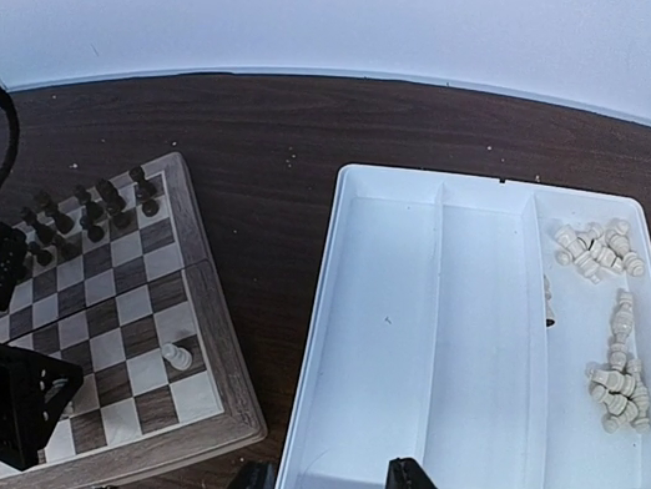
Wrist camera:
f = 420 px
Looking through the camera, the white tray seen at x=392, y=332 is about 30.8 cm away.
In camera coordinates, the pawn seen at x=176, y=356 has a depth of 26.6 cm.
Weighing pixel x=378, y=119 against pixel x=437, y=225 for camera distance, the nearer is pixel x=437, y=225.
